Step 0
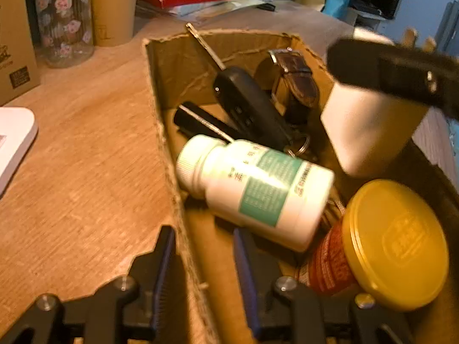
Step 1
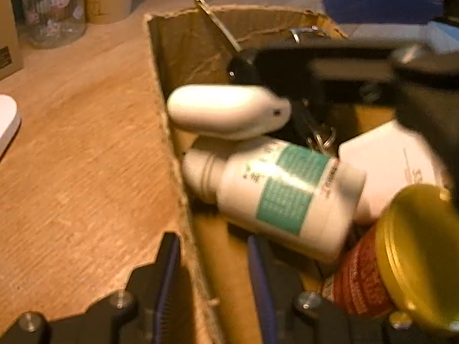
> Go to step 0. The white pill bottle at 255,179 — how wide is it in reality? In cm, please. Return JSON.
{"result_cm": 4.1}
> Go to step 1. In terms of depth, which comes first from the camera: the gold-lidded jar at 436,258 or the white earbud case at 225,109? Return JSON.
{"result": "gold-lidded jar"}
